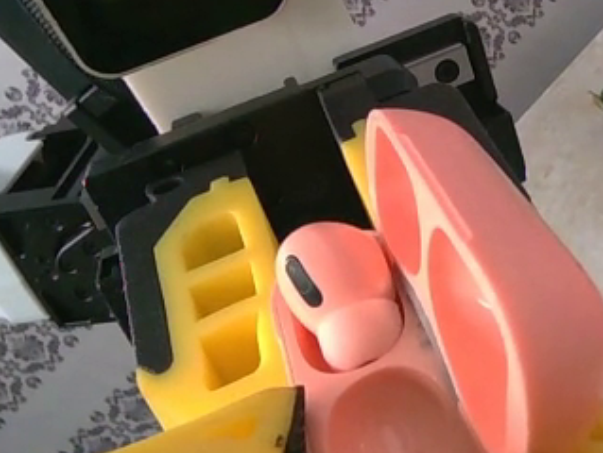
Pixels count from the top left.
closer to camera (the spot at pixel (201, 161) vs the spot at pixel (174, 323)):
spot at pixel (174, 323)
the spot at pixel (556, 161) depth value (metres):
0.61
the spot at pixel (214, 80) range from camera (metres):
0.17
